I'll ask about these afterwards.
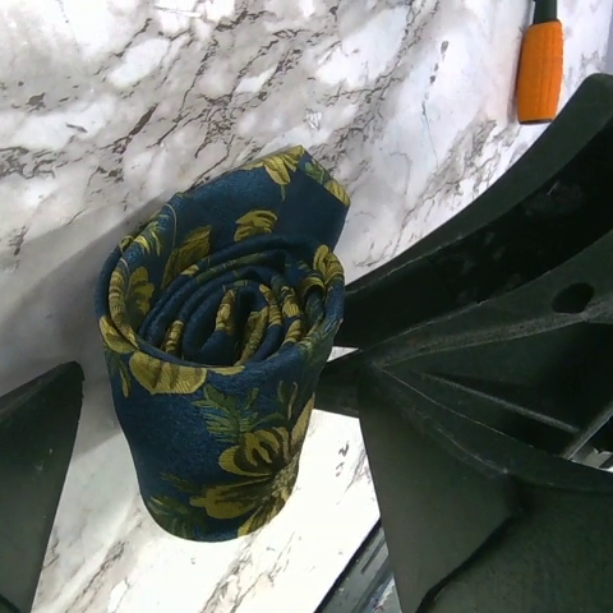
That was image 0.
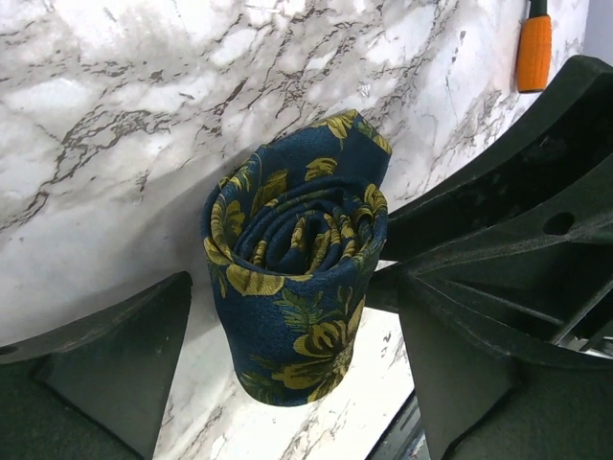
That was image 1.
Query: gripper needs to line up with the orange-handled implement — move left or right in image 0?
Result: right
